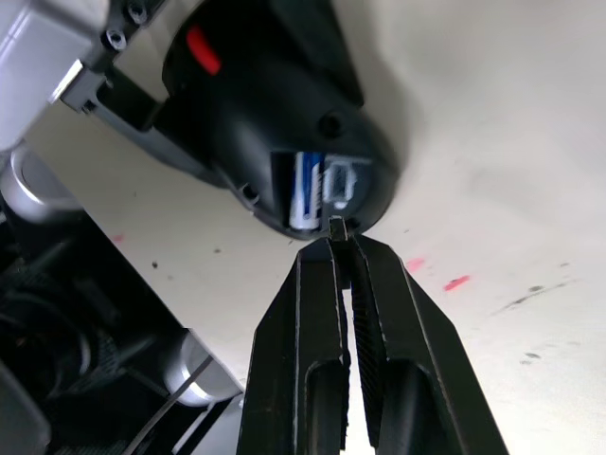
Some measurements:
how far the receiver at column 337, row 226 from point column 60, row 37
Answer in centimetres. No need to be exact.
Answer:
Approximately 9 centimetres.
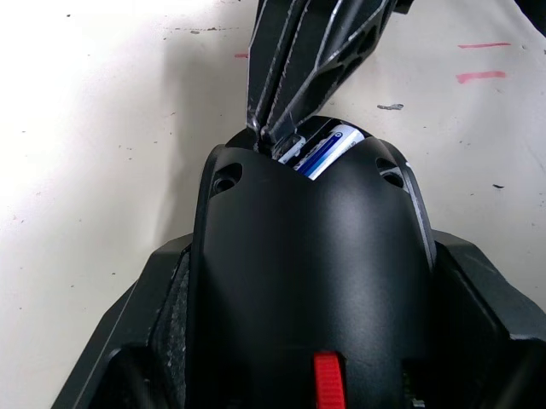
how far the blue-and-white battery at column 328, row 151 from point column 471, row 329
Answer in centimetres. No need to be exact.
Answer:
Approximately 5 centimetres.
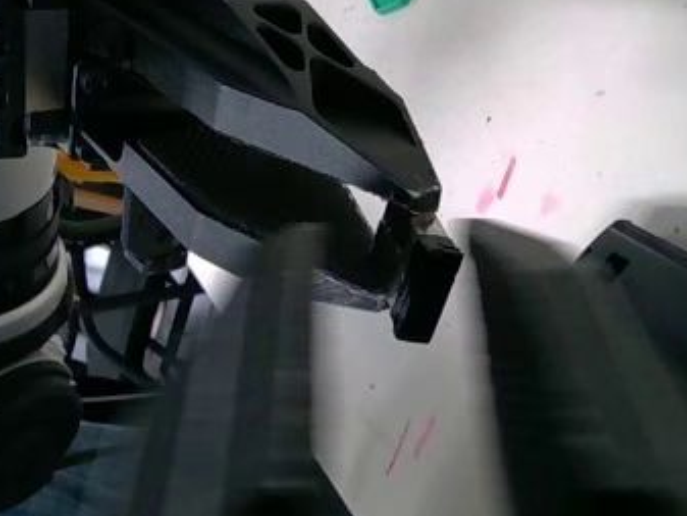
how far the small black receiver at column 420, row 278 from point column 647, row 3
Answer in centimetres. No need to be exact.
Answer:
Approximately 15 centimetres.
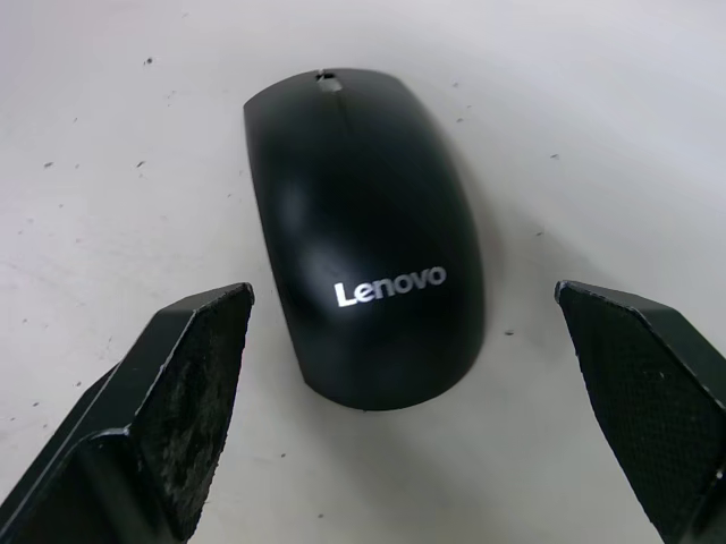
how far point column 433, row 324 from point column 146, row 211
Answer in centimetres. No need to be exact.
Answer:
Approximately 9 centimetres.
